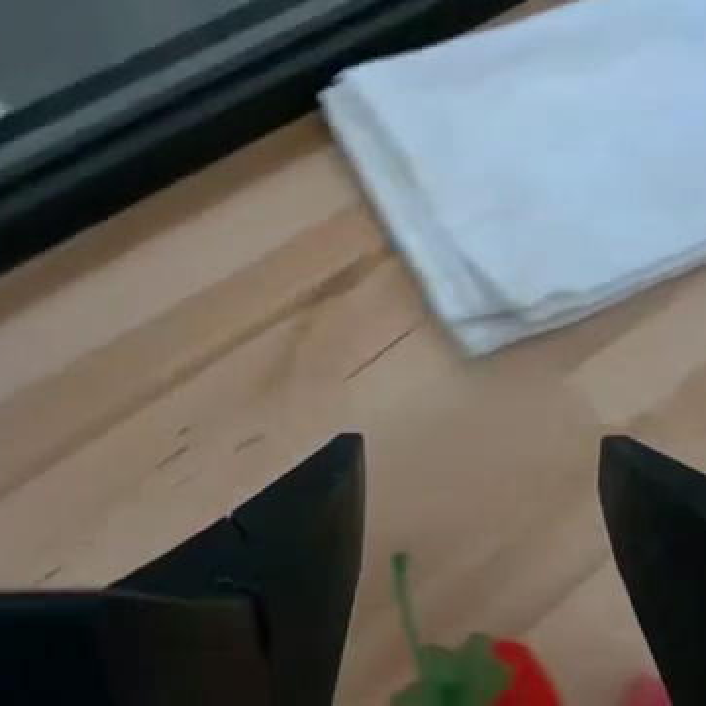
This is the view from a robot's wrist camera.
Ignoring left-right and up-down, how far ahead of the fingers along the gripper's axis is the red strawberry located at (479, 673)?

2.5 centimetres

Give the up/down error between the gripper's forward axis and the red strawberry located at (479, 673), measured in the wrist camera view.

down by 7.2 centimetres

